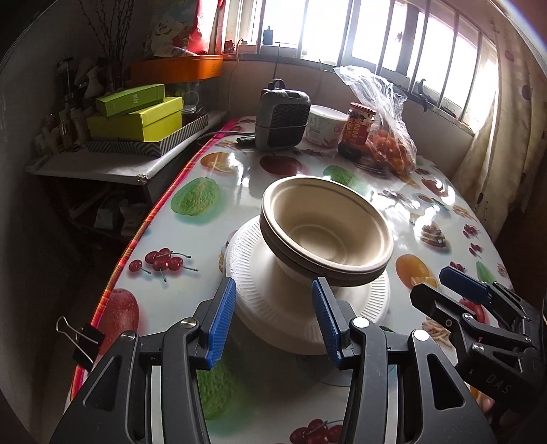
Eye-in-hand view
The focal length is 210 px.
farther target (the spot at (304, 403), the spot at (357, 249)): the spot at (357, 249)
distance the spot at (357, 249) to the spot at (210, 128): 57.4 centimetres
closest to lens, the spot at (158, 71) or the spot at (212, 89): the spot at (158, 71)
